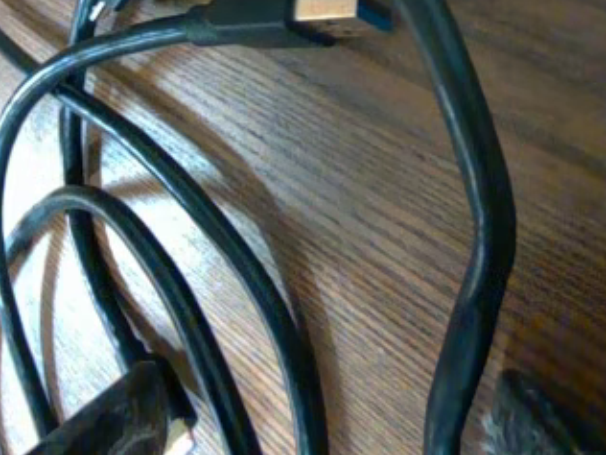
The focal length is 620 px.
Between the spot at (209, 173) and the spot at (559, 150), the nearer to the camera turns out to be the spot at (559, 150).
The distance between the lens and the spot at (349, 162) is 115 millimeters.
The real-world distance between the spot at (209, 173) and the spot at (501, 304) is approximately 71 millimeters.
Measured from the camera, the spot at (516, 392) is 84 millimeters away.
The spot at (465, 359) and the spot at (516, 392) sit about 12 millimeters from each other.
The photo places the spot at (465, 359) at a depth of 96 millimeters.
